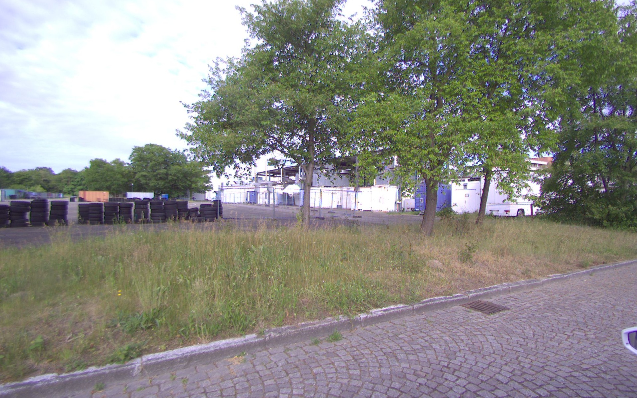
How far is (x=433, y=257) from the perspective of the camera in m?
6.84

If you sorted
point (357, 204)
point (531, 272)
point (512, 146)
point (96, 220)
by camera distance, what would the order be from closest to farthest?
point (531, 272) < point (512, 146) < point (96, 220) < point (357, 204)

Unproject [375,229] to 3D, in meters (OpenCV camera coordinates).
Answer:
(1.79, 0.88, 10.67)

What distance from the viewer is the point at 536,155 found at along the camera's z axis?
8813 millimetres

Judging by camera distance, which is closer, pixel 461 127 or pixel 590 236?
pixel 461 127

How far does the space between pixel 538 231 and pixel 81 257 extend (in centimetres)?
1272

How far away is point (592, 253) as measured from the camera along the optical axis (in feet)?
28.3

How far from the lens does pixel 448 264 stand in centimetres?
639

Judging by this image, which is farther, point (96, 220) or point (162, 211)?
point (162, 211)

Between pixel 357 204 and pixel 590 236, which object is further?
pixel 357 204

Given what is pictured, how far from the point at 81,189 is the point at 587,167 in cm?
9533

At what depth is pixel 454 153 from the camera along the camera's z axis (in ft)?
26.4

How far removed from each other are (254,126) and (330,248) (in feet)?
13.0

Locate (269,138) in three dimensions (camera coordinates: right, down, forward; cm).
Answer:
(-153, -178, 965)

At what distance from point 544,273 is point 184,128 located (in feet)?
32.1

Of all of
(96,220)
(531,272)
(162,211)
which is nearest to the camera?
(531,272)

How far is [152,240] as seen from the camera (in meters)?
6.30

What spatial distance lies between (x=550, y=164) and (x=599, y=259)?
325 inches

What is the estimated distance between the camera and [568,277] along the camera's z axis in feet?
22.3

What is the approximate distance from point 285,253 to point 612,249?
9.40m

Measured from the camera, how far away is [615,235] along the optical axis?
1126cm

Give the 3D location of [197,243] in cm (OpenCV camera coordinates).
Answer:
(-232, 76, 612)

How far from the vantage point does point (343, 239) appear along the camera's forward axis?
8008mm
